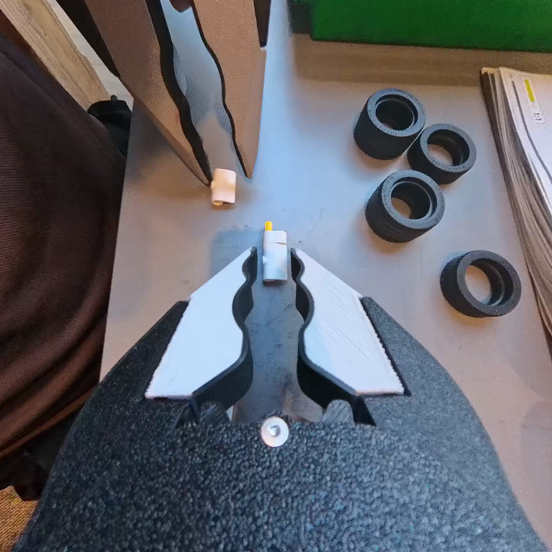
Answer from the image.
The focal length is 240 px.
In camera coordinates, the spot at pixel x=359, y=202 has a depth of 17.4 cm.
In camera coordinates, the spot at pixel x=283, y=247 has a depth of 15.6 cm.
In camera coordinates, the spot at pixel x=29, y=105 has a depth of 14.9 cm.
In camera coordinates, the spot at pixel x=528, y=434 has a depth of 14.3 cm.
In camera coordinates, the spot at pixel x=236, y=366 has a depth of 6.9 cm.
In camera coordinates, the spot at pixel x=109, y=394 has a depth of 6.2 cm.
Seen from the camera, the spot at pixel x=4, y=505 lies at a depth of 66.4 cm.
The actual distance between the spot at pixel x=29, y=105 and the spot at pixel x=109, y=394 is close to 19.4 cm.
